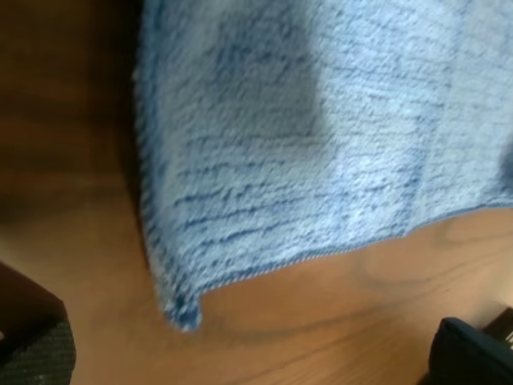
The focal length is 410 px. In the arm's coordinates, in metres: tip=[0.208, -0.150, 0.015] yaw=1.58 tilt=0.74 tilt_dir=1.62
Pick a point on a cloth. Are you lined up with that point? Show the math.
Cloth: pixel (338, 80)
Where the gripper would land if lowered vertically: (182, 287)
Gap right in the image ≈ 0.064 m
Gap up in the image ≈ 0.049 m
Image right, in the arm's axes = (cos(yaw), sin(yaw)) = (cos(1.58), sin(1.58)) = (-0.009, 1.000)
Image up, in the arm's axes = (-sin(yaw), cos(yaw)) = (-1.000, -0.009)
Move = gap right · image right + gap up · image up = 0.064 · (-0.009, 1.000) + 0.049 · (-1.000, -0.009) = (-0.050, 0.064) m
Target = tip + move = (0.208, -0.150) + (-0.050, 0.064) = (0.158, -0.086) m
Length of the move = √((-0.050)² + 0.064²) = 0.081 m
Lined up (within 0.02 m)? 0.081 ≥ 0.02, so no
